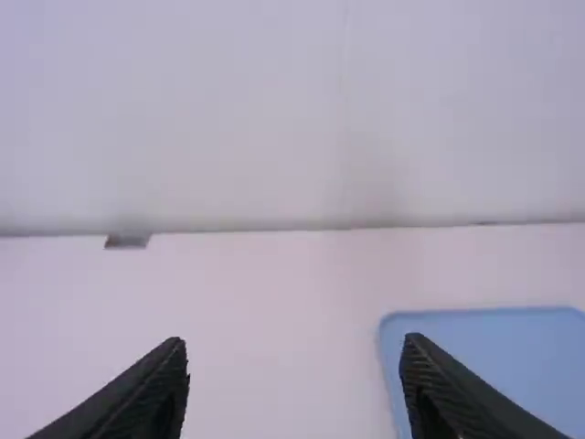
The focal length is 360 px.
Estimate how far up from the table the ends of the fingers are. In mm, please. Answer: 304 mm
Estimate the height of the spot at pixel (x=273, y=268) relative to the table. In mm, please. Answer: 0 mm
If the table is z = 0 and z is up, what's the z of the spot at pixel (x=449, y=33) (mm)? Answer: 284 mm
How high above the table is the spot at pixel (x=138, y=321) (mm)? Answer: 0 mm
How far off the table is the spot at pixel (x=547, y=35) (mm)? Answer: 280 mm
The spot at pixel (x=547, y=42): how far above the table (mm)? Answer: 273 mm
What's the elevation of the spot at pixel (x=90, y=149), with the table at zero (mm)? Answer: 141 mm
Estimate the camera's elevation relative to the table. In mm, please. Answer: 393 mm
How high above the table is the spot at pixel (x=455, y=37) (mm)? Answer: 279 mm
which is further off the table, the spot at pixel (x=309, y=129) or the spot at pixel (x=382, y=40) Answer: the spot at pixel (x=382, y=40)
